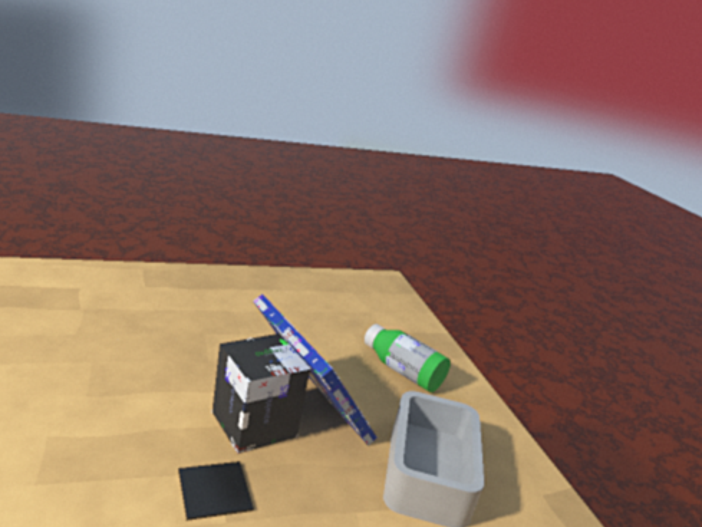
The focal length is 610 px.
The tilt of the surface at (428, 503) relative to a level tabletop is 90 deg.
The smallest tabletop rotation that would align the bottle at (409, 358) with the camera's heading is 54 deg.
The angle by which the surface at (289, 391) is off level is 90 deg.
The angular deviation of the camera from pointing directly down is 66 deg.
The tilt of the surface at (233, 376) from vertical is 1 deg.
